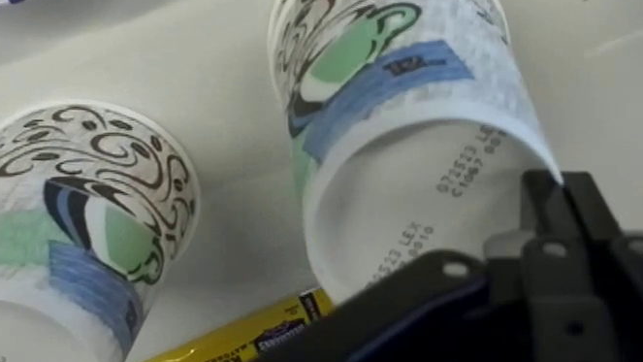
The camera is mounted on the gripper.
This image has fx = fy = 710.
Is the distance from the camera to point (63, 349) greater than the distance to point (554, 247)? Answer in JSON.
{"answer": true}
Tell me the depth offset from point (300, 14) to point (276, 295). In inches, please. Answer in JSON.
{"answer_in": 3.7}
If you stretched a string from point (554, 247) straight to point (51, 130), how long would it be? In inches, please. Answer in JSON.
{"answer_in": 8.2}
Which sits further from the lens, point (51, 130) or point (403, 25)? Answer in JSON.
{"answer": "point (51, 130)"}
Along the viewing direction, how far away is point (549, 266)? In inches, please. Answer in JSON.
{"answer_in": 4.7}
